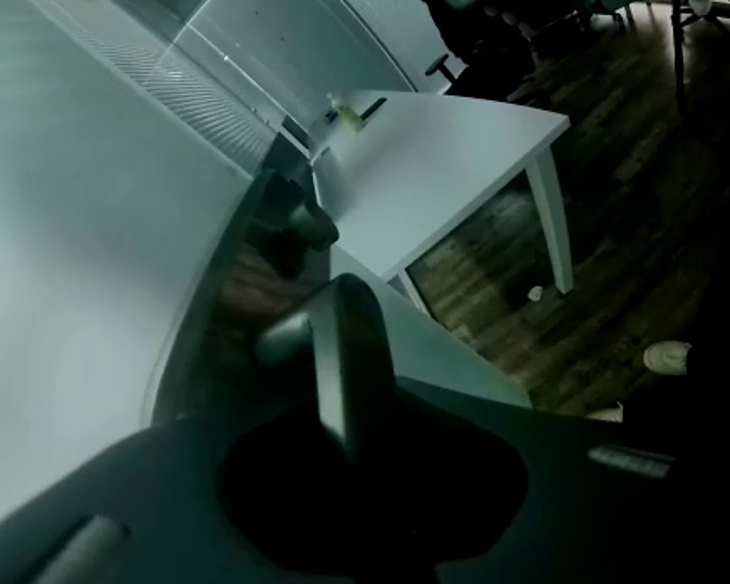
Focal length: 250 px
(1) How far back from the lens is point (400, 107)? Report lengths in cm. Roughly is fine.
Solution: 82 cm.
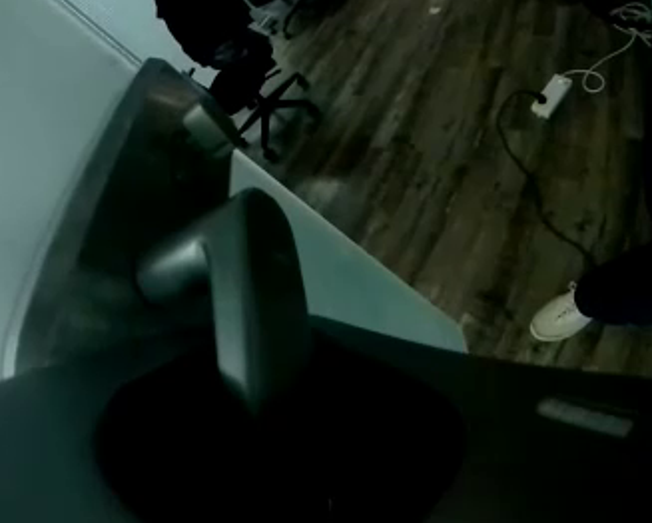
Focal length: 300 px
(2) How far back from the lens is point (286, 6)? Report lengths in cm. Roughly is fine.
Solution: 195 cm.
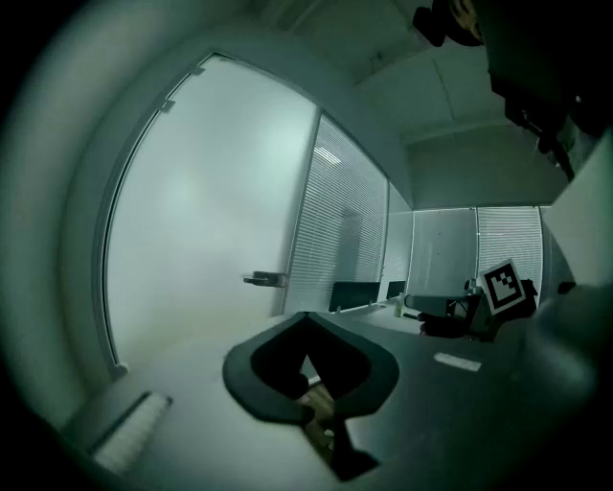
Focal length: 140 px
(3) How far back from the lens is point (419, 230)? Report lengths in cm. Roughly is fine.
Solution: 221 cm.
